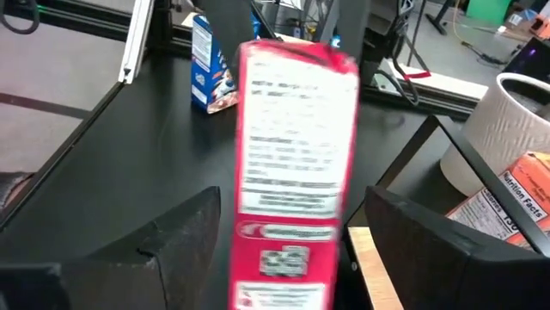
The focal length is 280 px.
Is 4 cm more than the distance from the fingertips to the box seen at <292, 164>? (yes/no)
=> yes
